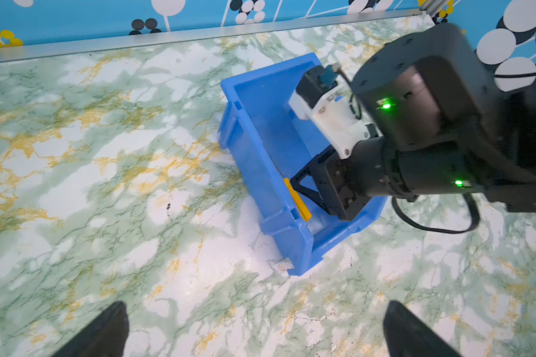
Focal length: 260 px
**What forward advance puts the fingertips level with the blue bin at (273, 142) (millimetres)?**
around 346 mm

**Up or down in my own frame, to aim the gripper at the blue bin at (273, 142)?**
down

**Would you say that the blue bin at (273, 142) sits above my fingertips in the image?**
yes

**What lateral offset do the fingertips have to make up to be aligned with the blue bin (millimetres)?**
right: 44 mm

